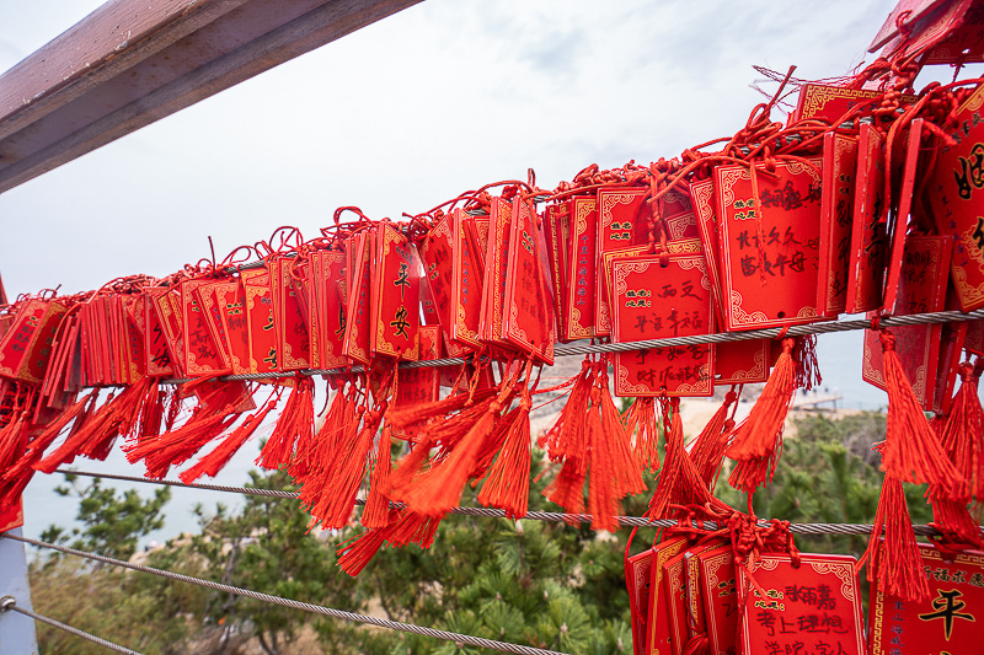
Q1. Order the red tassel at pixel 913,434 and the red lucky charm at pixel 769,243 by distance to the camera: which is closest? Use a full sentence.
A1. Depth-wise, of the red tassel at pixel 913,434 and the red lucky charm at pixel 769,243, the nearer is the red tassel.

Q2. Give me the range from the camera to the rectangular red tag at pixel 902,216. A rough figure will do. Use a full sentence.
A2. The camera sees the rectangular red tag at pixel 902,216 at a depth of 0.34 meters.

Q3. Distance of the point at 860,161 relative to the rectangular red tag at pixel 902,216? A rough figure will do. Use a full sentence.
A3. As the crow flies, the rectangular red tag at pixel 902,216 to the point at 860,161 is 0.04 meters.

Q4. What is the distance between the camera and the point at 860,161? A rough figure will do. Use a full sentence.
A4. The depth at the point at 860,161 is 0.35 meters.

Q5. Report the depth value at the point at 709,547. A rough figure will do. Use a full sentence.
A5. The estimated depth of the point at 709,547 from the camera is 0.42 meters.

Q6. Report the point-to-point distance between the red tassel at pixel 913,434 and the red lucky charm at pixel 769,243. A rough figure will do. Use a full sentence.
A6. Going straight from the red tassel at pixel 913,434 to the red lucky charm at pixel 769,243 covers 0.14 meters.

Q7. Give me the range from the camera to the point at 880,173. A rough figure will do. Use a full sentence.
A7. The depth at the point at 880,173 is 0.37 meters.

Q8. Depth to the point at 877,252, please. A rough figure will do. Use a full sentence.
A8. The camera's distance to the point at 877,252 comes out to 0.37 meters.

